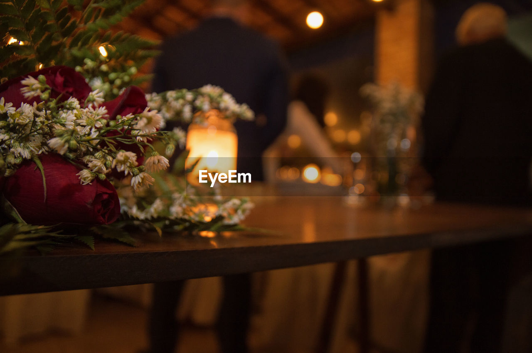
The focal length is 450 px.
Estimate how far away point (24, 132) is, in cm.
33.0
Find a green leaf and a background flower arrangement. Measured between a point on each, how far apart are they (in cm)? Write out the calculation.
Green leaf: at (42, 174), depth ≈ 32.5 cm
Background flower arrangement: at (392, 133), depth ≈ 117.1 cm
Gap in the image plane ≈ 50.1 cm
Depth gap = 117.1 − 32.5 = 84.6 cm
Distance = √(gap in the image plane² + depth gap²) = √(50.1² + 84.6²) = 98.3 cm
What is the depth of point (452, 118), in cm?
119.4
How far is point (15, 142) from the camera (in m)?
0.325
